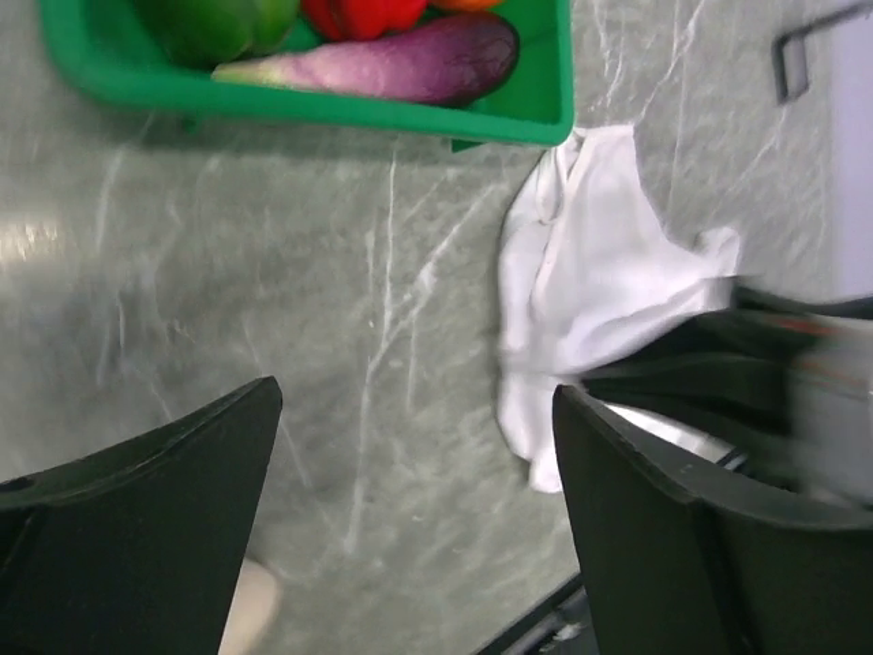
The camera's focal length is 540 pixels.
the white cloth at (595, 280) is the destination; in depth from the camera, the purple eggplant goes farther
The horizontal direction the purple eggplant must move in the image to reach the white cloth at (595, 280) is right.
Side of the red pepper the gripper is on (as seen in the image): right
